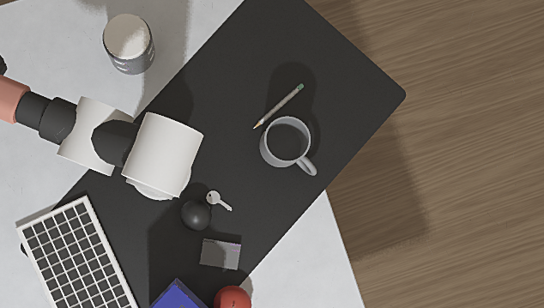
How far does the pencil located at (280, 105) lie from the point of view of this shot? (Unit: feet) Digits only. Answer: 5
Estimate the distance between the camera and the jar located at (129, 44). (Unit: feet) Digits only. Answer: 5
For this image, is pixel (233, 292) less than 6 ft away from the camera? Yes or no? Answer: yes
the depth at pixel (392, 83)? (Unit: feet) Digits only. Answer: 5
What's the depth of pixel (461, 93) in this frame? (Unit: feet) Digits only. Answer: 7
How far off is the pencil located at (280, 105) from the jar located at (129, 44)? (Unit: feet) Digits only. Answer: 1
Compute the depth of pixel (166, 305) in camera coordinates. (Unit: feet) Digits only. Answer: 4
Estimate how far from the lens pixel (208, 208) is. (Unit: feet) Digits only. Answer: 5
